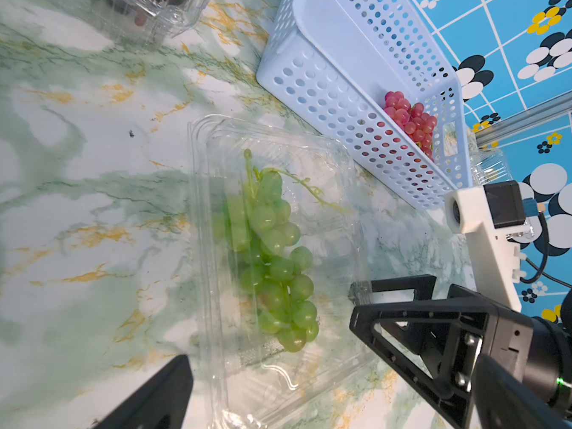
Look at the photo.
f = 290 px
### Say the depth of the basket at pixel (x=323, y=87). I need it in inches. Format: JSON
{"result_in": 11}

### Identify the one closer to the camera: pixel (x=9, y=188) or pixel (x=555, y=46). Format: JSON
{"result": "pixel (x=9, y=188)"}

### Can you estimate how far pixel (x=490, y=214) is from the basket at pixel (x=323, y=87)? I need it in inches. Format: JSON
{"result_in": 7}

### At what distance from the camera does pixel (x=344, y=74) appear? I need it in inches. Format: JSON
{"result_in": 10}

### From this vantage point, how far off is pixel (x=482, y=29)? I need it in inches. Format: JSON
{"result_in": 20}

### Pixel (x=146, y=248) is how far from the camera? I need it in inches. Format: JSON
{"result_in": 8}

